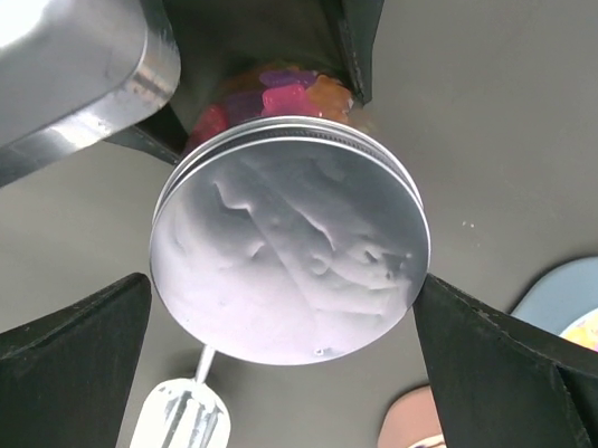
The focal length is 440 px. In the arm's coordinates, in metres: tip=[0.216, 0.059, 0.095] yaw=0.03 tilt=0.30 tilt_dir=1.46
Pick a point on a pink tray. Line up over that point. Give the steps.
Pink tray: at (413, 442)
Where the gripper would land: (279, 285)
Gap right in the picture ≈ 0.088 m
Gap up in the picture ≈ -0.174 m
Picture right, in the arm's axes = (cos(yaw), sin(yaw)) = (cos(0.03), sin(0.03)) = (1.000, 0.030)
Picture up, in the arm's axes = (-sin(yaw), cos(yaw)) = (-0.030, 1.000)
Move = gap right * picture right + gap up * picture up = 0.088 * (1.000, 0.030) + (-0.174) * (-0.030, 1.000) = (0.093, -0.171) m
New position = tip + move = (0.216, 0.059) + (0.093, -0.171) = (0.309, -0.112) m
Length of the move = sqrt(0.093^2 + (-0.171)^2) = 0.195 m
Already lined up (within 0.02 m)? 0.195 >= 0.02, so no
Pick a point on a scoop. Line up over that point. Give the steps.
Scoop: at (173, 440)
Where the gripper would land: (279, 285)
Gap right in the picture ≈ -0.068 m
Gap up in the picture ≈ -0.177 m
Picture right, in the arm's axes = (cos(yaw), sin(yaw)) = (cos(0.03), sin(0.03)) = (1.000, 0.030)
Picture up, in the arm's axes = (-sin(yaw), cos(yaw)) = (-0.030, 1.000)
Move = gap right * picture right + gap up * picture up = -0.068 * (1.000, 0.030) + (-0.177) * (-0.030, 1.000) = (-0.063, -0.179) m
New position = tip + move = (0.216, 0.059) + (-0.063, -0.179) = (0.153, -0.120) m
Length of the move = sqrt((-0.063)^2 + (-0.179)^2) = 0.190 m
Already lined up (within 0.02 m)? 0.190 >= 0.02, so no
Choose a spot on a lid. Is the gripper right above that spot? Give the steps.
Lid: at (291, 251)
Where the gripper would land: (279, 285)
Gap right in the picture ≈ 0.003 m
Gap up in the picture ≈ 0.025 m
Picture right, in the arm's axes = (cos(yaw), sin(yaw)) = (cos(0.03), sin(0.03)) = (1.000, 0.030)
Picture up, in the arm's axes = (-sin(yaw), cos(yaw)) = (-0.030, 1.000)
Move = gap right * picture right + gap up * picture up = 0.003 * (1.000, 0.030) + 0.025 * (-0.030, 1.000) = (0.002, 0.025) m
New position = tip + move = (0.216, 0.059) + (0.002, 0.025) = (0.218, 0.084) m
Length of the move = sqrt(0.002^2 + 0.025^2) = 0.025 m
Lined up (within 0.02 m)? 0.025 >= 0.02, so no
